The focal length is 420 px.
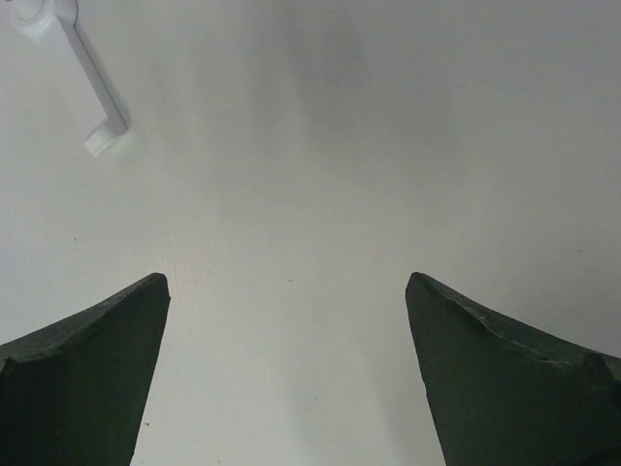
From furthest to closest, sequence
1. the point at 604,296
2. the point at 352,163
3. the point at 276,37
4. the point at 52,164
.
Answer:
the point at 52,164 > the point at 276,37 > the point at 352,163 > the point at 604,296

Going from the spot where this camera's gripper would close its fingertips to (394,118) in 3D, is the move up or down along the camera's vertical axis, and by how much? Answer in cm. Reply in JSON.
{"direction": "up", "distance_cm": 9.4}

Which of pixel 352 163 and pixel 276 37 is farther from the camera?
pixel 276 37

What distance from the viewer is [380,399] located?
10.25 inches

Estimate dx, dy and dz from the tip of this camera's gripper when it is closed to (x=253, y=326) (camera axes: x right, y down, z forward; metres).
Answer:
(-0.032, 0.049, 0.142)

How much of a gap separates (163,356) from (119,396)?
221mm

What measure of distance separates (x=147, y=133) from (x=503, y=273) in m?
0.288

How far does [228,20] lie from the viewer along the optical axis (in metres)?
0.339

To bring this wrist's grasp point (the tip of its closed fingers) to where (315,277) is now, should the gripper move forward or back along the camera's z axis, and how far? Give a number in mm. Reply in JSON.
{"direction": "forward", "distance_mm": 135}

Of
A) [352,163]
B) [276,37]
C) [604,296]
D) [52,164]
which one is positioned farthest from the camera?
[52,164]

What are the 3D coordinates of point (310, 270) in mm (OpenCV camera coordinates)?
(0, 25, 286)

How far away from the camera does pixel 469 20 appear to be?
0.920 ft

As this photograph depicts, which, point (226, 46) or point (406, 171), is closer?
point (406, 171)

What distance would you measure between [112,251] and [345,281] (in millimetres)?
197

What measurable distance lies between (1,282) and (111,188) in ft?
0.481

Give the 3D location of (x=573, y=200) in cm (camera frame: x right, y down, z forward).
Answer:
(15.1, -1.9, 24.6)

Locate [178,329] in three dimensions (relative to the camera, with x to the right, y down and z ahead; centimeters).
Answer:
(-9.9, 7.2, 30.9)

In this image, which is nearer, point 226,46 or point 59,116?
point 226,46

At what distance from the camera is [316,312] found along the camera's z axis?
280mm

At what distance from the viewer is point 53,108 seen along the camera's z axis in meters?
0.386

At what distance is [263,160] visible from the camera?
30.9cm

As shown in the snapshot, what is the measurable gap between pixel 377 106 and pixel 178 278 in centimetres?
19.3

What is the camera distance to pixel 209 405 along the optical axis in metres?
0.292

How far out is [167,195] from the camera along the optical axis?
0.330 meters

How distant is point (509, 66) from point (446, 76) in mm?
38

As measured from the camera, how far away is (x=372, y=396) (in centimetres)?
26.2

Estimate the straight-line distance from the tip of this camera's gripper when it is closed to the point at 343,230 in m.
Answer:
0.138
